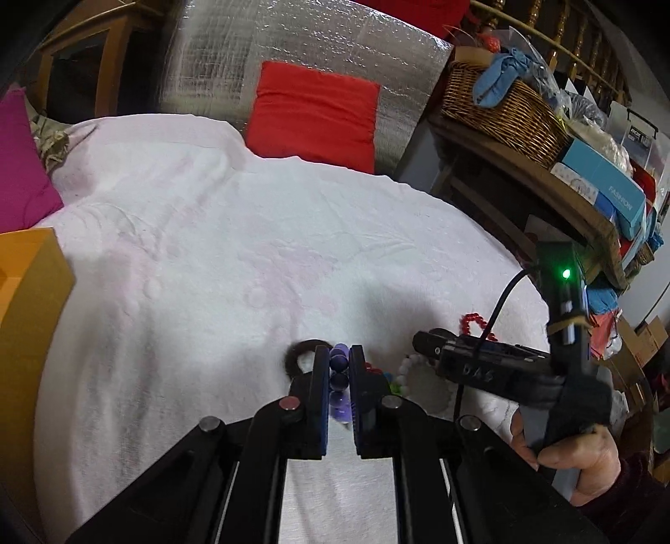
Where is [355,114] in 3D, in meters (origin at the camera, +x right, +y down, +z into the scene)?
(0.067, -0.552, 0.682)

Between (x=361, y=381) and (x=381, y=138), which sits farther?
(x=381, y=138)

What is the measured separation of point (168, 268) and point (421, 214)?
1.566 feet

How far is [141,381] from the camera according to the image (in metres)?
0.135

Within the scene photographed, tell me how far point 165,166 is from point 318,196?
0.282m

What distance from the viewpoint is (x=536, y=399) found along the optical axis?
0.099m

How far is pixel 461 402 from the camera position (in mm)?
197

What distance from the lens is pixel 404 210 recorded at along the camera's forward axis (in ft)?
1.614

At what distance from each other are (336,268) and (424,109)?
91.6cm

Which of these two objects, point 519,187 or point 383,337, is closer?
point 383,337

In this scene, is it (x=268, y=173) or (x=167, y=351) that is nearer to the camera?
(x=167, y=351)

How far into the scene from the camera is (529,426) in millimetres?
114

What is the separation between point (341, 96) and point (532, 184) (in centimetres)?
63.0

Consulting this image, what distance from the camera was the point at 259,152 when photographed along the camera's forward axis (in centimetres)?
60.4

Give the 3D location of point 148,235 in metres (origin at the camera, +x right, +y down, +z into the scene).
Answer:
(-0.207, -0.058, 0.228)

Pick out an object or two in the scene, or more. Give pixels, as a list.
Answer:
- brown hair tie (297,356)
- purple bead bracelet (338,379)

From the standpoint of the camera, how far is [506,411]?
0.201 metres

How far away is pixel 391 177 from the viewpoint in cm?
100.2
